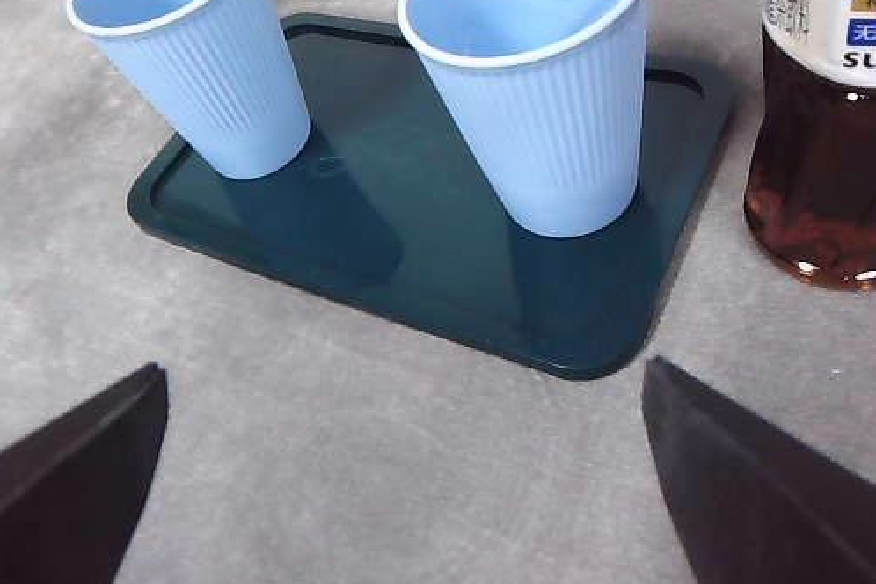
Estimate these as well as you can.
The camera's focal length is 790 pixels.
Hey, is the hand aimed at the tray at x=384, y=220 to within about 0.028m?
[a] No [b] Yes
[a] No
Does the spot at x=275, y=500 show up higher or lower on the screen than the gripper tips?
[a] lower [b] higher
[a] lower
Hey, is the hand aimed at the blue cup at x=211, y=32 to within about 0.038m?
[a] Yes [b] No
[b] No
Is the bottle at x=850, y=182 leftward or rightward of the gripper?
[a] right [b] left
[a] right
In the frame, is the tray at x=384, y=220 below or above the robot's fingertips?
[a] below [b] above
[b] above
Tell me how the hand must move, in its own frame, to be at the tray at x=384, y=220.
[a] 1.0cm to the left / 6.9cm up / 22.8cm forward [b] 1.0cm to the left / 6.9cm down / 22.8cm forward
[b] 1.0cm to the left / 6.9cm down / 22.8cm forward
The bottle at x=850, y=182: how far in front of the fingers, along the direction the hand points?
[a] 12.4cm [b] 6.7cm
[a] 12.4cm
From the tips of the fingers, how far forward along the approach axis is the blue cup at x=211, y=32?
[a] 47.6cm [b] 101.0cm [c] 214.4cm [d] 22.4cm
[d] 22.4cm
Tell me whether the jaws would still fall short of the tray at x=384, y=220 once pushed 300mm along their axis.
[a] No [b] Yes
[a] No
